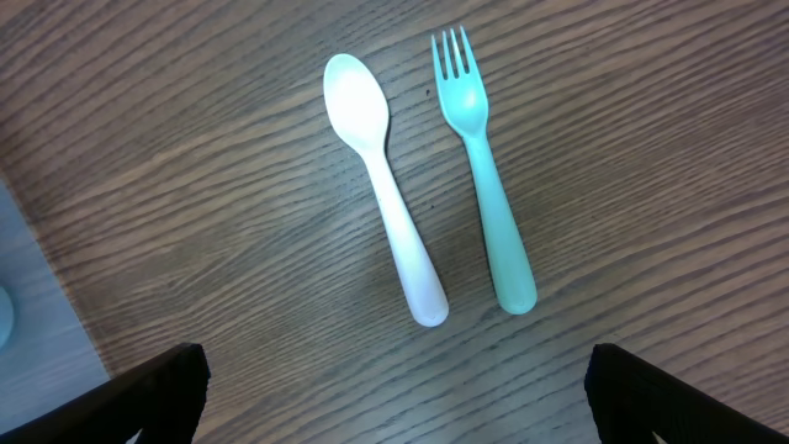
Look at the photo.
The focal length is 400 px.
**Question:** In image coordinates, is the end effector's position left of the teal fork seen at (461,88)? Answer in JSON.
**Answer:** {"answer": true}

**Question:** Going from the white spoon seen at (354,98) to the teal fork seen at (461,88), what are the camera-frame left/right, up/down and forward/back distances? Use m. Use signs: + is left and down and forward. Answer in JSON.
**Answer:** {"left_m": -0.058, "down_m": -0.005, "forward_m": -0.002}

